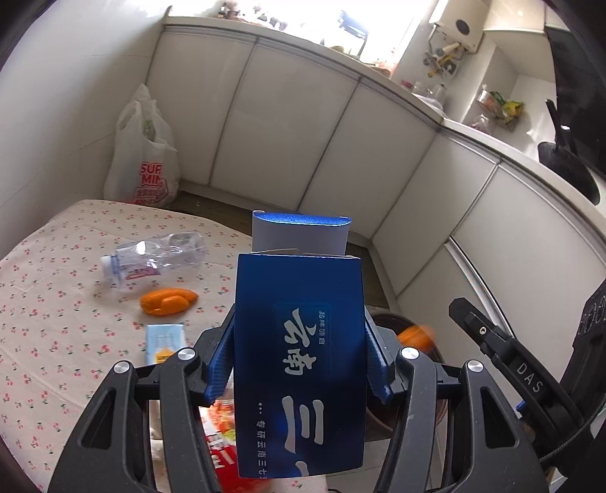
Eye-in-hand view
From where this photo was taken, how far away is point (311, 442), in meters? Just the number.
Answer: 0.070
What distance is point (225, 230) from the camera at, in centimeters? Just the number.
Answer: 47.9
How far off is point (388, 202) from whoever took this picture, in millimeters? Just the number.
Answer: 987
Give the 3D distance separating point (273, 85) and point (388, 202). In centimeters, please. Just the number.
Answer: 68.9
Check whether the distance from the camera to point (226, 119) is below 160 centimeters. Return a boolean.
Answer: True
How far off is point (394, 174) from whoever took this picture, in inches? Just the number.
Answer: 35.4
